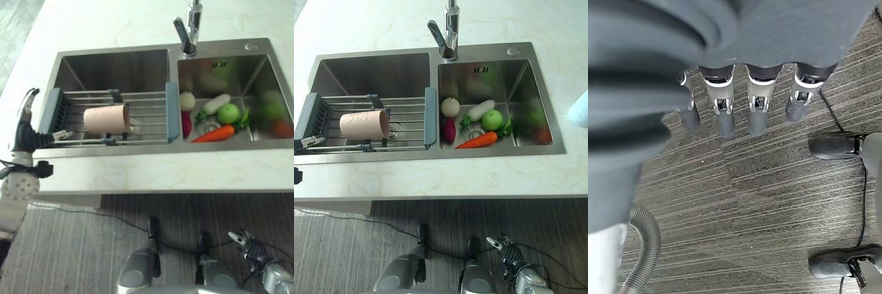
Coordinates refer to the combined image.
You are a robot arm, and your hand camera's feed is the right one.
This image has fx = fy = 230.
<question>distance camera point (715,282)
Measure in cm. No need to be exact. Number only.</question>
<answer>72</answer>
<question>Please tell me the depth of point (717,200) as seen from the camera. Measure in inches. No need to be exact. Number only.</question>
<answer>28</answer>
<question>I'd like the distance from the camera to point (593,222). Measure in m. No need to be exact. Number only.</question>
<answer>0.06</answer>
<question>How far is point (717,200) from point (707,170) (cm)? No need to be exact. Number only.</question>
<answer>10</answer>
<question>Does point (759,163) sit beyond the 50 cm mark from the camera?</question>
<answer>yes</answer>
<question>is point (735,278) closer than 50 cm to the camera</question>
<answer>no</answer>
